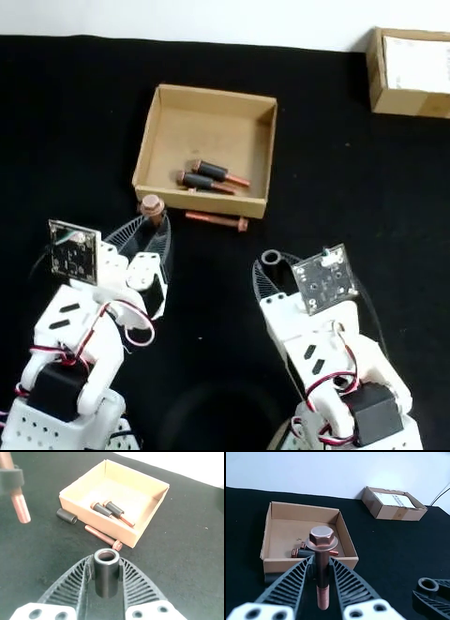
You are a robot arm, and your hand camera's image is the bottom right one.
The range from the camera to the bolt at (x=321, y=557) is 11cm.
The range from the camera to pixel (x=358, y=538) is 47cm.
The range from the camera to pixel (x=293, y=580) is 10cm.
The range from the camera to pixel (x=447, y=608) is 13cm.
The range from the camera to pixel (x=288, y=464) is 53cm.
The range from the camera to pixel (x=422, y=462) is 66cm.
